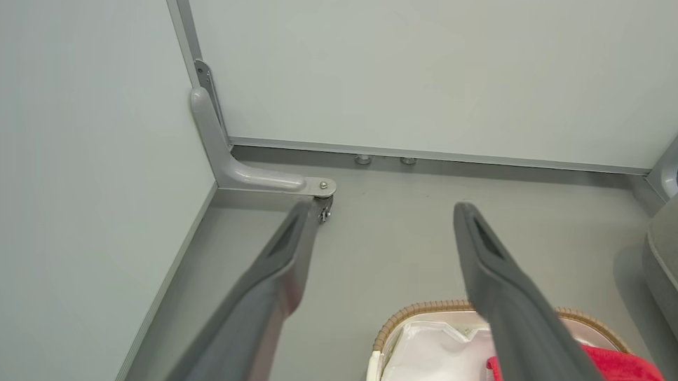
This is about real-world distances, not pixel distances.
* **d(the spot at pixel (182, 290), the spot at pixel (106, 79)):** 0.344m
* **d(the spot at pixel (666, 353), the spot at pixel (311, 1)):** 0.784m
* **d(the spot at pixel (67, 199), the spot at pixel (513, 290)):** 0.365m
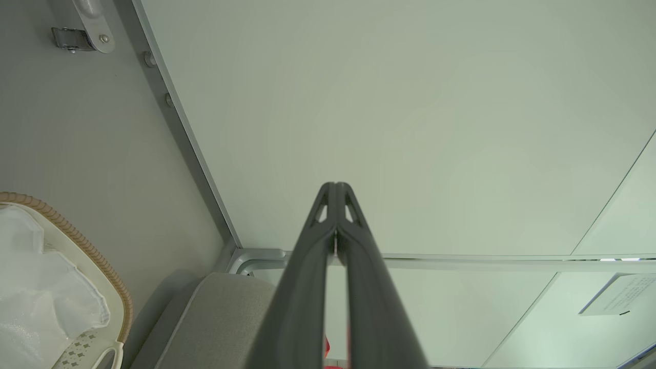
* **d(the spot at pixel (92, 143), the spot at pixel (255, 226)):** 0.484m
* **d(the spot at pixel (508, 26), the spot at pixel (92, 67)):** 0.795m
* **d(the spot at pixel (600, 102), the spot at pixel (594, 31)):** 0.155m
